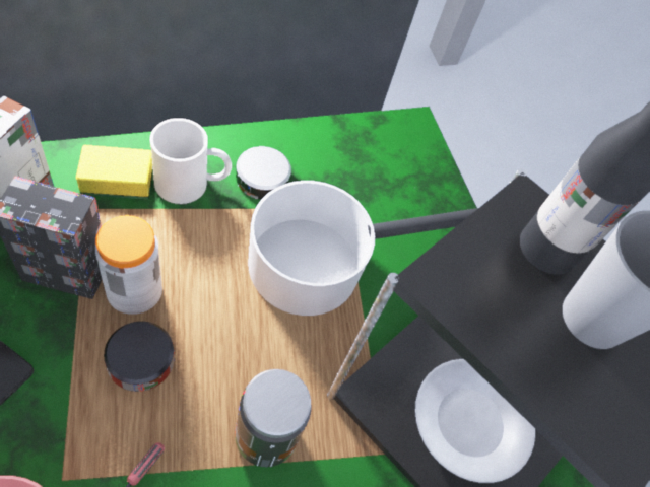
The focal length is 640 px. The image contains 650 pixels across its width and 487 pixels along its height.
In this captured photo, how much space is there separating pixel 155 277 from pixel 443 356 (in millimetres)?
405

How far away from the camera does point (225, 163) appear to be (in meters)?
0.941

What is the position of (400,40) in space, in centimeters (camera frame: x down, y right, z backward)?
(-39.9, 14.8, -125.0)

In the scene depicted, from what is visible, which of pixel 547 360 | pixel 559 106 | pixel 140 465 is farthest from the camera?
pixel 559 106

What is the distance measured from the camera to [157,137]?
3.038ft

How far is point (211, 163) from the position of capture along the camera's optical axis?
3.348 feet

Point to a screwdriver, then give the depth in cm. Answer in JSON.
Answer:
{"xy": [145, 464], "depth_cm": 75.2}

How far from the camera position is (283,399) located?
69.5 centimetres

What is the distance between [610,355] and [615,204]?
0.479 ft

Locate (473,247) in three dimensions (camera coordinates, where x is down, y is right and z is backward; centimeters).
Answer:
(0.3, 14.2, -61.1)

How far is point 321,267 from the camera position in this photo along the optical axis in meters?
0.947

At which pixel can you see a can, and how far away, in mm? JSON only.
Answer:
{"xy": [139, 356], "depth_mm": 798}

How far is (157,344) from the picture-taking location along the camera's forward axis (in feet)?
2.657

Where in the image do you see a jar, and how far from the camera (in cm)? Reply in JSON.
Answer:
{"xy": [129, 264], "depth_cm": 75.3}

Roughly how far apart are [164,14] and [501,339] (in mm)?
795

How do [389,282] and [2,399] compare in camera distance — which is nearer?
[389,282]

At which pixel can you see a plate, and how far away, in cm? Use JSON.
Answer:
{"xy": [471, 425], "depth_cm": 83.8}

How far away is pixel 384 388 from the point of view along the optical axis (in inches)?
33.44

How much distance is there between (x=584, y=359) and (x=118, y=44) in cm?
89.0

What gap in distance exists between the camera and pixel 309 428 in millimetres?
821

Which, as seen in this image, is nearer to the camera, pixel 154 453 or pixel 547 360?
pixel 547 360
